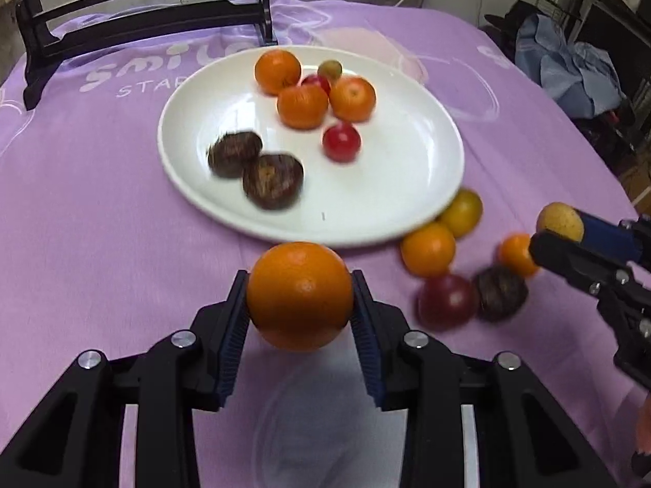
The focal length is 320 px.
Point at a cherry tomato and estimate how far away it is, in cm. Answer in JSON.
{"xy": [342, 141], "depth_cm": 24.0}
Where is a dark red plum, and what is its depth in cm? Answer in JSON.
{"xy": [446, 301], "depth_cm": 16.1}
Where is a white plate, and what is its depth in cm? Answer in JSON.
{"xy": [386, 193], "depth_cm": 24.0}
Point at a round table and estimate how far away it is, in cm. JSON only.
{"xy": [61, 224], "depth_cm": 20.3}
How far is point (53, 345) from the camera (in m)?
0.148
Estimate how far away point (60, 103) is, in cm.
30.0
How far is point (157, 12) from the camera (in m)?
0.343
